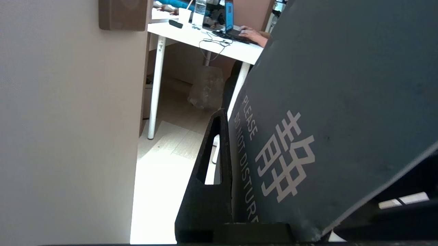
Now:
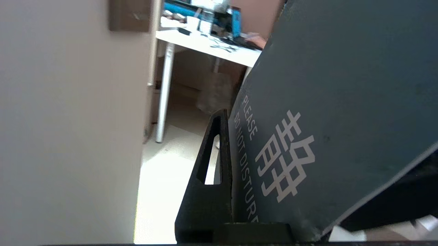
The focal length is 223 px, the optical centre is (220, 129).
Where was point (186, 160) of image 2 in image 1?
[178, 156]
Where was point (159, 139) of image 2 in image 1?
[151, 135]
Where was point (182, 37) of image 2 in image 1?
[173, 30]
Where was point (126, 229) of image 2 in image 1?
[121, 233]
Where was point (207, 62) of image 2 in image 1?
[198, 55]
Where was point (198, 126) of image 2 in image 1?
[190, 121]
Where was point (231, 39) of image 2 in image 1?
[224, 31]
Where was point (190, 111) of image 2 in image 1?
[182, 106]
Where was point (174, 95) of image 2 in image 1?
[165, 89]
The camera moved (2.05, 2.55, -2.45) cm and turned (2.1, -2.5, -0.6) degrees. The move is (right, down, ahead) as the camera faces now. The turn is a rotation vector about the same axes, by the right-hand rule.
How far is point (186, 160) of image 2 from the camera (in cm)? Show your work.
Match in image 1: (178, 156)
Lens distortion: small
Corrected for the turn = (178, 156) rotated by (-2.1, 2.5, 0.6) degrees = (187, 164)
Disparity in y = 164 - 160 = 4 px, too small to triangulate
Depth by eye ~ 147.2 cm
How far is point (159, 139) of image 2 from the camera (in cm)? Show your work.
Match in image 1: (151, 135)
Lens distortion: small
Corrected for the turn = (151, 135) rotated by (-2.1, 2.5, 0.6) degrees = (161, 142)
Disparity in y = 142 - 139 = 3 px, too small to triangulate
Depth by eye ~ 153.5 cm
